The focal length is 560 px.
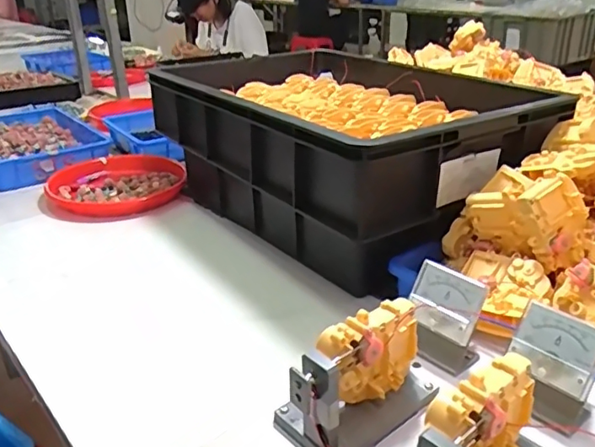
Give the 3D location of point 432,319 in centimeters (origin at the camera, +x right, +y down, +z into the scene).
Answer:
(11.9, 8.4, 49.0)

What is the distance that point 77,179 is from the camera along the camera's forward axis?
3.672 feet

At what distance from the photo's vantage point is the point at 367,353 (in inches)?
15.92

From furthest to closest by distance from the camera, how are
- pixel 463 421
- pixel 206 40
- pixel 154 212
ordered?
pixel 206 40 > pixel 154 212 > pixel 463 421

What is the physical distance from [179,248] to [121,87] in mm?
1006

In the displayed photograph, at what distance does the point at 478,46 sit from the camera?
44.70 inches

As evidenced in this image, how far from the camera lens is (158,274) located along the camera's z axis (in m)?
1.07

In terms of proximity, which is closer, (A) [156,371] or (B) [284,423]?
(B) [284,423]

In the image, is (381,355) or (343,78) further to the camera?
(343,78)

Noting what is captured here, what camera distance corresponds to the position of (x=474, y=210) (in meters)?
0.63

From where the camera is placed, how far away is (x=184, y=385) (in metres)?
1.16

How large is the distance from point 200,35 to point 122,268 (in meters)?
1.79

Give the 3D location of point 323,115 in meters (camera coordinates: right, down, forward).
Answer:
(0.042, -0.177, 0.907)

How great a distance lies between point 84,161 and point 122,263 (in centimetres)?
25.0

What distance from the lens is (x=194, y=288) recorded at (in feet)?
3.56

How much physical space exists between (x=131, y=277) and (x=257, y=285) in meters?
0.24

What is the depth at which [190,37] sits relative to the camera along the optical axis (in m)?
2.57

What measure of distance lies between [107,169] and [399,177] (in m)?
0.76

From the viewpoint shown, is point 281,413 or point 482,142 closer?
point 281,413

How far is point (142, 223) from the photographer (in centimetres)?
101.2

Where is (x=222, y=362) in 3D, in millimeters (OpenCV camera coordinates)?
(-153, 285, 1141)

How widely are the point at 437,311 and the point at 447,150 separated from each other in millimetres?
236

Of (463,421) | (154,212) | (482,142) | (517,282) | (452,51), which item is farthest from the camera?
(452,51)
